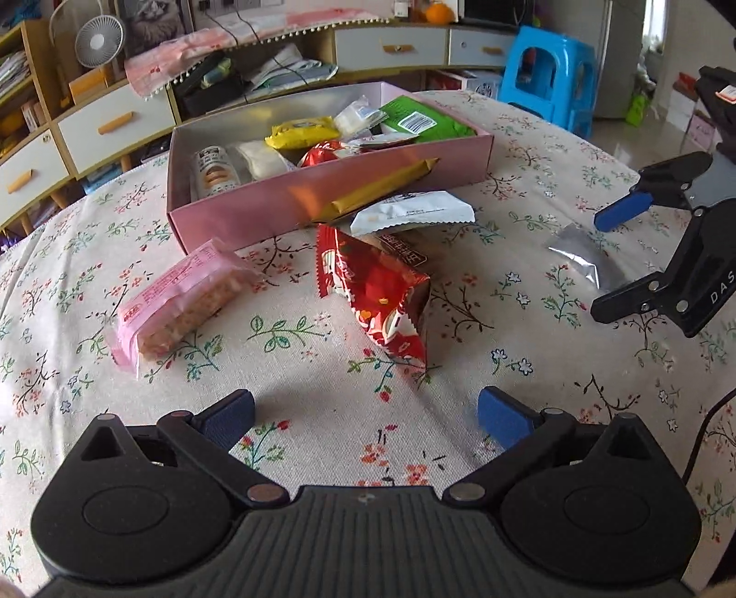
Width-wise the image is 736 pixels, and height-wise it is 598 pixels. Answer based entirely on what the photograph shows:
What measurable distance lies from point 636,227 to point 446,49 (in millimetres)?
1240

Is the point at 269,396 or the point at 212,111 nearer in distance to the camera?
the point at 269,396

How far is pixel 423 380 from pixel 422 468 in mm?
43

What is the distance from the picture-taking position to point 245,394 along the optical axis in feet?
0.424

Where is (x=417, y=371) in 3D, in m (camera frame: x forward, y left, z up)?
(0.159, -0.025, -0.028)

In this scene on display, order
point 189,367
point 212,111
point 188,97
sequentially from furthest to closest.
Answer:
point 212,111 > point 188,97 > point 189,367

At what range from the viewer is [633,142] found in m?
1.263

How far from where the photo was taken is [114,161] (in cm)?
79.9

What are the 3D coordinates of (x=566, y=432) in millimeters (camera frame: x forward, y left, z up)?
(78, -55, -33)

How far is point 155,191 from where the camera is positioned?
0.287 meters

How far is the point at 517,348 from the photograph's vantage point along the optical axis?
0.167 m

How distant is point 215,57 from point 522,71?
128.7 centimetres

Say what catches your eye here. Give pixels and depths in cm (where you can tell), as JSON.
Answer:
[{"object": "gold bar", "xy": [382, 189], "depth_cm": 20.2}, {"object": "blue stool", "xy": [548, 78]}, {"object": "white pack", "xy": [414, 212], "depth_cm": 16.8}, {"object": "pink box", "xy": [258, 207], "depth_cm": 20.3}, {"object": "pink wafer pack", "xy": [180, 299], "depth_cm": 15.8}, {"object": "red snack bag", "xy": [373, 295], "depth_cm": 14.3}]

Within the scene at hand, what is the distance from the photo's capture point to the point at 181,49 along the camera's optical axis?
2.196 ft

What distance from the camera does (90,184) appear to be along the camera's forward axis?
2.647ft

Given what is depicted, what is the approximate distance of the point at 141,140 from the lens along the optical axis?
31.08 inches

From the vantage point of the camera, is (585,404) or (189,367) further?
(189,367)

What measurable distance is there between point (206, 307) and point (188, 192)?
11.5cm
